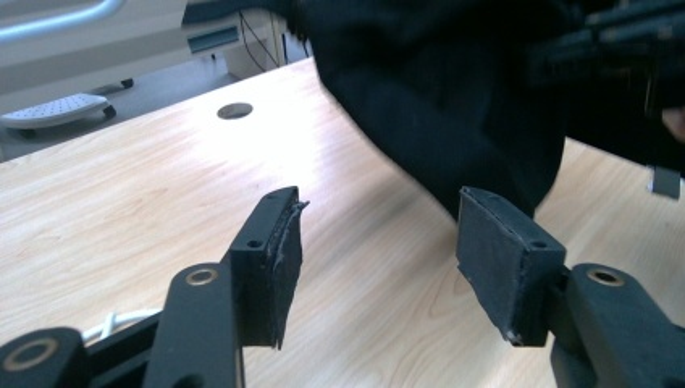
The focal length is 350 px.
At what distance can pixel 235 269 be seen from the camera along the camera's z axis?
0.072 metres

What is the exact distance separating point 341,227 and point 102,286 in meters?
0.199

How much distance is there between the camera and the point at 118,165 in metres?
0.402

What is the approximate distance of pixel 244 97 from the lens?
0.518 metres

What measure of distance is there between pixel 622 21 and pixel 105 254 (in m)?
0.399

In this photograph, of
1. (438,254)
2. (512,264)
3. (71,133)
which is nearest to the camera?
(512,264)

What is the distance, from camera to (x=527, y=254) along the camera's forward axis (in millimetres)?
71

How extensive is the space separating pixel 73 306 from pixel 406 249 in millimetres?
263

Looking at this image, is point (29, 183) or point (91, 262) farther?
point (29, 183)

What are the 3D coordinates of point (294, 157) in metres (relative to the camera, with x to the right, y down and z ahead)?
(-0.054, -0.042, 0.398)

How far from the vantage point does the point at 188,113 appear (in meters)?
0.489

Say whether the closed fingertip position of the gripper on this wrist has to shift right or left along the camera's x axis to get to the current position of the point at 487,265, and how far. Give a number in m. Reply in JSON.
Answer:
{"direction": "right", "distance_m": 0.026}

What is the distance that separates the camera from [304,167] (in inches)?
15.11

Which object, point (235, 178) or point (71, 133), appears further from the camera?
point (71, 133)

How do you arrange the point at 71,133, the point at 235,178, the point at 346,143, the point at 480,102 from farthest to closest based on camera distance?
the point at 71,133 > the point at 346,143 > the point at 235,178 > the point at 480,102

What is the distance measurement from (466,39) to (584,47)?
0.061m

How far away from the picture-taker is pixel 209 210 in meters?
0.338

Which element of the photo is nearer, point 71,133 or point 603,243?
point 603,243

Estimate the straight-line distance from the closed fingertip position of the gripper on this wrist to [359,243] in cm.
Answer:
19.0

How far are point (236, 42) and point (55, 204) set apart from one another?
4.135ft

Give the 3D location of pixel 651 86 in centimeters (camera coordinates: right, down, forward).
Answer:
(16.3, -5.7, 18.3)

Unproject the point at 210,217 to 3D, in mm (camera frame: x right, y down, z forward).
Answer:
(-125, 22, 332)

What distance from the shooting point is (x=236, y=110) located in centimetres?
49.1

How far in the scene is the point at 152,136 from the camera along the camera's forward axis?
44.8 cm

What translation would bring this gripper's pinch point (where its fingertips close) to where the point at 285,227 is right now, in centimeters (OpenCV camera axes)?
(-2.4, 0.1, -2.7)

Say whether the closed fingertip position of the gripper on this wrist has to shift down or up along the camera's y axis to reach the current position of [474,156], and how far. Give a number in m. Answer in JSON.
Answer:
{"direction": "up", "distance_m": 0.026}

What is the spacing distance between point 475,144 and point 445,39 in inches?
2.63
